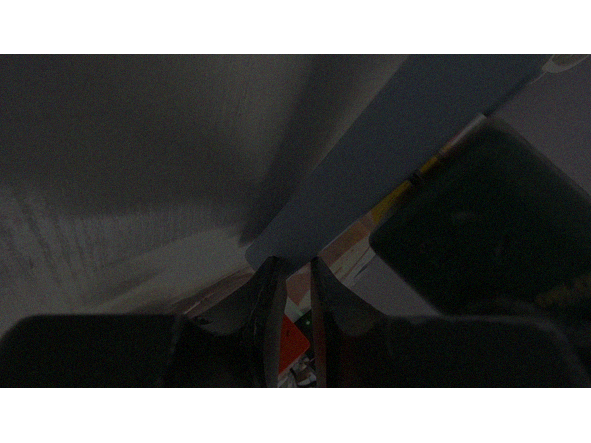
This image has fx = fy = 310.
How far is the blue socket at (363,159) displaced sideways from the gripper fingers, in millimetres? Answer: right: 24 millimeters
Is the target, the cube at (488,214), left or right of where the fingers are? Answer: right
